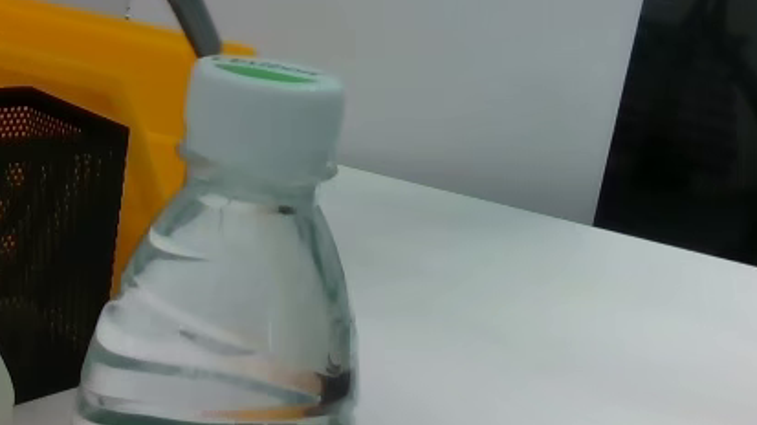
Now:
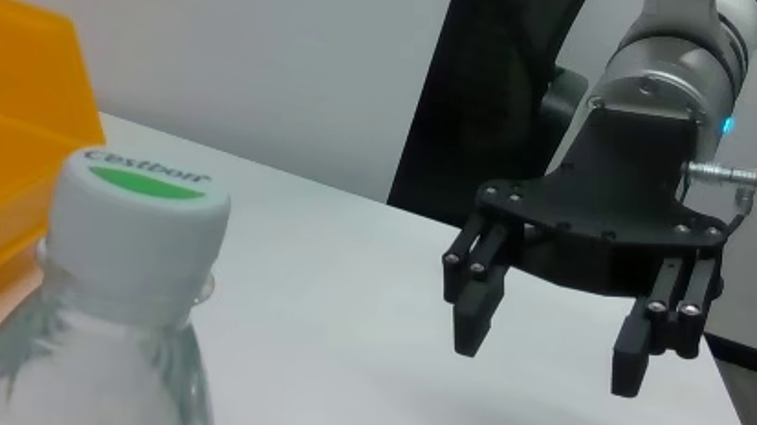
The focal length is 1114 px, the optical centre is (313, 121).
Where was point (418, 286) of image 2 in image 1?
[626, 296]
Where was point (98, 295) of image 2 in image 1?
[230, 174]
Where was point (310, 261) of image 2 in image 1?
[509, 275]
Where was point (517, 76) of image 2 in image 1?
[744, 114]
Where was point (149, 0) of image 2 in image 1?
[338, 45]
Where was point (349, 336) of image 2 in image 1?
[550, 340]
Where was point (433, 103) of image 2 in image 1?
[654, 150]
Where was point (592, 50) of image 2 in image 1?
out of view
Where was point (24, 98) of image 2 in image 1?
hidden
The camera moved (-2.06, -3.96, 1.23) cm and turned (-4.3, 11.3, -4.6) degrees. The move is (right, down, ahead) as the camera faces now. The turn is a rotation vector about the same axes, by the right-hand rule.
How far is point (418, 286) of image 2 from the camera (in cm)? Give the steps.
Same point in image 1: (626, 296)
Lens distortion: small
Without the rotation = (626, 296) rotated by (4.3, -11.3, 4.6) degrees = (386, 221)
Disparity in y = 221 − 286 = -65 px
Pixels from centre = 221 − 121 = 100 px
Depth = (focal length × move down − pixels from centre × move ahead) / disparity = (1114 × (-3.96) − 100 × 1.23) / (-65) = (-4411.44 − 123) / (-65) = -4534.44 / (-65) = 69.8 cm
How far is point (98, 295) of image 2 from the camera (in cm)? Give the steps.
Same point in image 1: (230, 174)
Lens distortion: small
Without the rotation = (230, 174) rotated by (4.3, -11.3, 4.6) degrees = (2, 74)
Disparity in y = 74 − 295 = -221 px
Pixels from centre = 74 − 121 = -47 px
Depth = (focal length × move down − pixels from centre × move ahead) / disparity = (1114 × (-3.96) − (-47) × 1.23) / (-221) = (-4411.44 − (-57.81)) / (-221) = -4353.63 / (-221) = 19.7 cm
